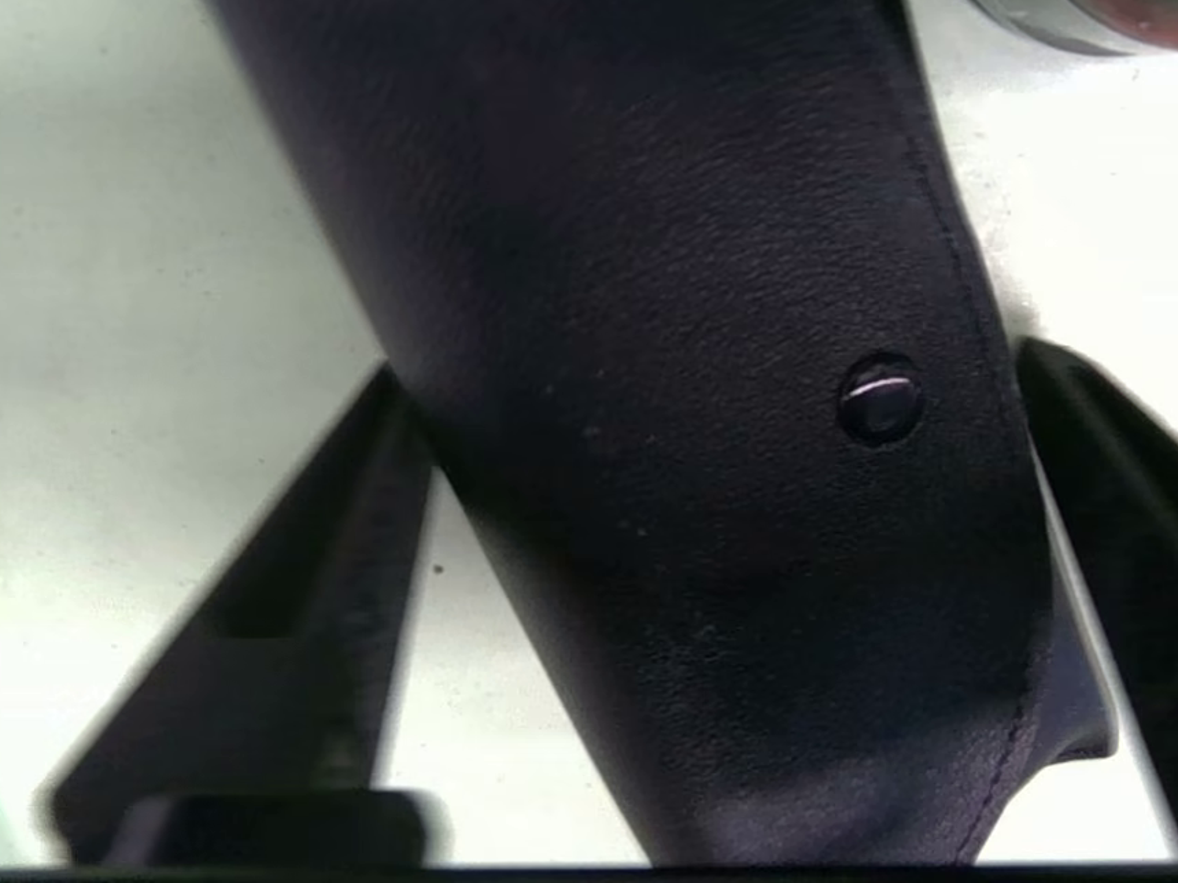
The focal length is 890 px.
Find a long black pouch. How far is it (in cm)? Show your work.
Position in the image: (661, 307)
Edge pixels: (430, 444), (951, 184)
Apparent span = √((951 - 430)² + (444 - 184)²) = 582 px
Physical span ≈ 6.1 cm
Distance from the camera = focal length · physical span / apparent span = 890 · 6.1 / 582 = 9.3 cm
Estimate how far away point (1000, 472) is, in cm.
9.8
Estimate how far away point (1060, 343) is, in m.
0.12
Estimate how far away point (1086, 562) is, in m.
0.10
